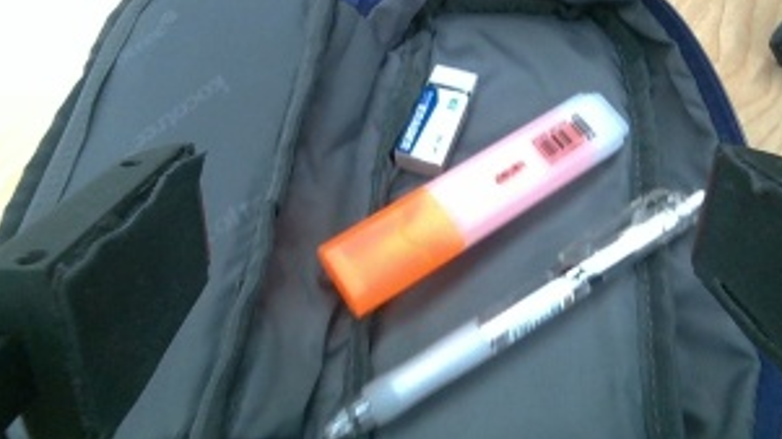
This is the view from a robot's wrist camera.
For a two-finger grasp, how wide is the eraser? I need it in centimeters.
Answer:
1.7
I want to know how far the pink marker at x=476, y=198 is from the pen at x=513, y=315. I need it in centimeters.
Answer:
3.8
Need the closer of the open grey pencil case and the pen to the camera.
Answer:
pen
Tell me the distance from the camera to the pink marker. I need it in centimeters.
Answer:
18.1
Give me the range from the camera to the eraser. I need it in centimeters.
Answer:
20.6
